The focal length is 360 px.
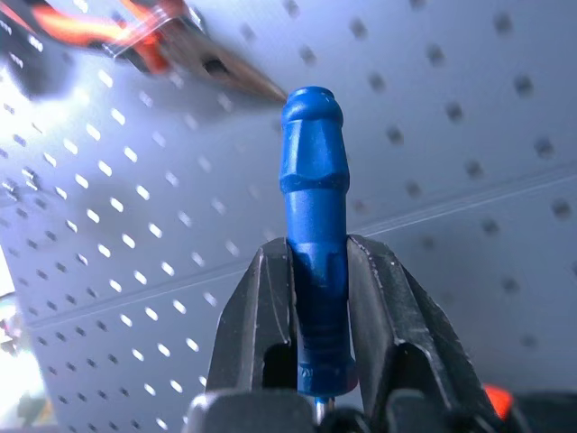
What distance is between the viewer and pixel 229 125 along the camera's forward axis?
0.181 meters

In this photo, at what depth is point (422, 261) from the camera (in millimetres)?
170

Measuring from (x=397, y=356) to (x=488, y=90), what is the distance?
0.135 metres

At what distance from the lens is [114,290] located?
0.735 ft

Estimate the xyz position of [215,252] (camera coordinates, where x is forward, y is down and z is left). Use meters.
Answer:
(0.198, 0.018, 0.040)

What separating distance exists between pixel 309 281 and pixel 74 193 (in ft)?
0.633

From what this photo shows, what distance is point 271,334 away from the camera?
6.4 centimetres

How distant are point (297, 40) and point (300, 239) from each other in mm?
112

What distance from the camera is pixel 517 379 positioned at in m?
0.166

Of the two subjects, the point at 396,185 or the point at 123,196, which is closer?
the point at 396,185

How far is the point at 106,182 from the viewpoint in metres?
0.213

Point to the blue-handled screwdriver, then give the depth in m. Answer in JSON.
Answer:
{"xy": [315, 180], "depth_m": 0.095}

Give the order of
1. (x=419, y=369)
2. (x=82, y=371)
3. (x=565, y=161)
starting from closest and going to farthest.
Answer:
(x=419, y=369), (x=565, y=161), (x=82, y=371)

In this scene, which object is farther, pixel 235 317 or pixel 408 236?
pixel 408 236

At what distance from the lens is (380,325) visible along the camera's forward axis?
67mm

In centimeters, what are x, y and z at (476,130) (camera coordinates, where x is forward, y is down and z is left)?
(15.4, -3.9, -8.2)

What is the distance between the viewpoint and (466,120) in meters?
0.154

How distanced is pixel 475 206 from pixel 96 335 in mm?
240
